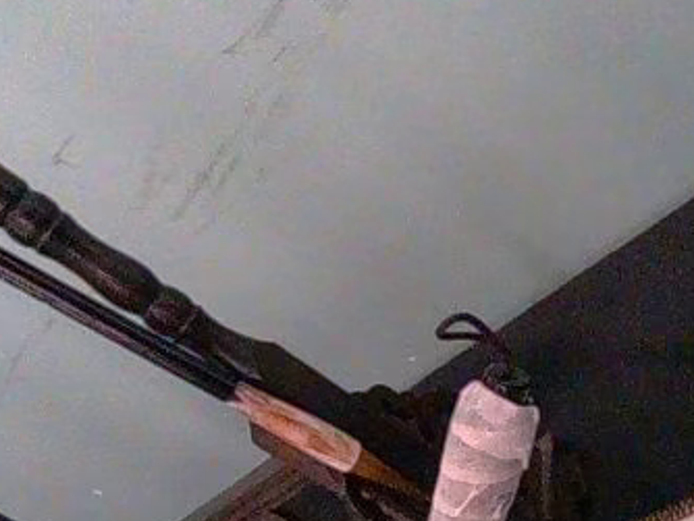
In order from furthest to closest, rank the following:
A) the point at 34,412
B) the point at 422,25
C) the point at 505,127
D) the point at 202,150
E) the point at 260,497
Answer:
the point at 34,412 > the point at 202,150 > the point at 505,127 > the point at 422,25 > the point at 260,497

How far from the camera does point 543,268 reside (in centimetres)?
38.7

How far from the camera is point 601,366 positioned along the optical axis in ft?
1.05

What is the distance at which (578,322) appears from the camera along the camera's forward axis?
353mm

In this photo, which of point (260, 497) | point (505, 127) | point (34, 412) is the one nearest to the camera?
point (260, 497)

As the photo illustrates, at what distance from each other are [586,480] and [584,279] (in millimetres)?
110

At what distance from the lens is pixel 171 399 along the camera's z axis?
1.680ft

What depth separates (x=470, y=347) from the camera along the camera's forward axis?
16.81 inches

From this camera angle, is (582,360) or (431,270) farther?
(431,270)

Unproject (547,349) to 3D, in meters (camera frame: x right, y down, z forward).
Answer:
(0.090, 0.040, 0.361)

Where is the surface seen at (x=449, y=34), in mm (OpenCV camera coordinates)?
(40, -88, 322)

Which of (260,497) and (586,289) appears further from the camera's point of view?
(586,289)

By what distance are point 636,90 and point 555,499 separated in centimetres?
16.3

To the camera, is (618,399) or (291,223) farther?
(291,223)

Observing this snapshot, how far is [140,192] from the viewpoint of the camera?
40.5cm

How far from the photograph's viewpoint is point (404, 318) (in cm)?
42.6

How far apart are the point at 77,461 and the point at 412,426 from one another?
15.99 inches

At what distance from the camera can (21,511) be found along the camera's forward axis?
64.3cm

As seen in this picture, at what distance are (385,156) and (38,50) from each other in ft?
0.52

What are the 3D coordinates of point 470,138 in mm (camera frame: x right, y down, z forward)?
(53, -52, 350)

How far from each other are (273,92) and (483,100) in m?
0.09

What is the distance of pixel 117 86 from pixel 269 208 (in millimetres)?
87

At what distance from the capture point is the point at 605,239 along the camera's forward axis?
370mm
